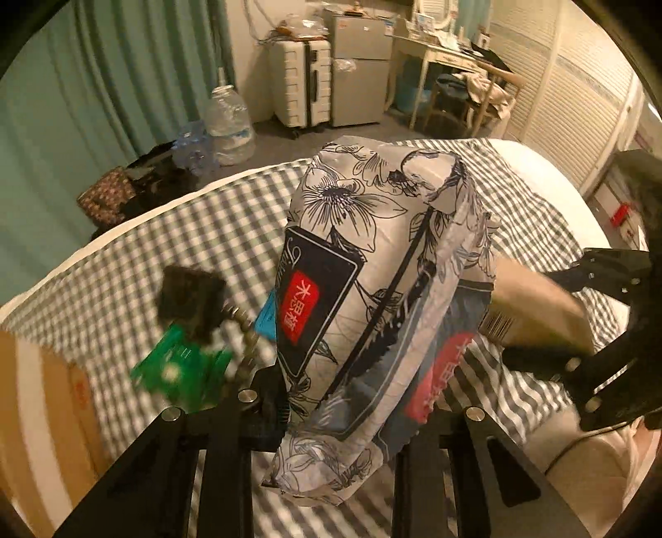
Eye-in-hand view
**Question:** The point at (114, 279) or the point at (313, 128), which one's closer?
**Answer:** the point at (114, 279)

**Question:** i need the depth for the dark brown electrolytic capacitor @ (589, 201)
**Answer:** The camera can't see the dark brown electrolytic capacitor from here.

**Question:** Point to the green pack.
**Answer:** (181, 368)

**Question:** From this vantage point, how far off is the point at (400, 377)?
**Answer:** 5.1 cm

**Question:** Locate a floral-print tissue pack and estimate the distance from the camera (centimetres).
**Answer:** (372, 248), 5.8 cm

